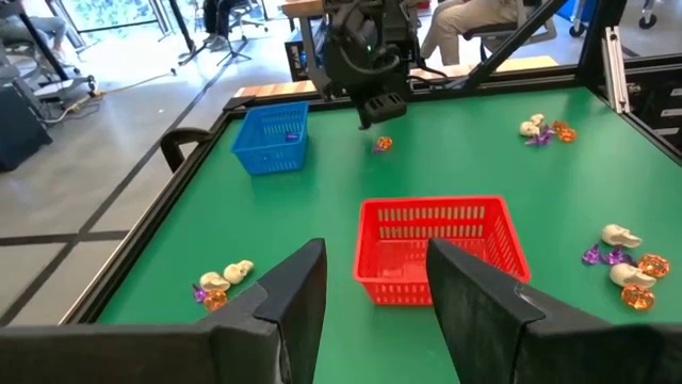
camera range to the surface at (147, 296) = 0.411m
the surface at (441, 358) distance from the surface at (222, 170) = 0.462m
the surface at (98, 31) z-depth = 4.201m
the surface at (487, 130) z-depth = 0.581m
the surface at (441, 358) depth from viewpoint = 0.312m
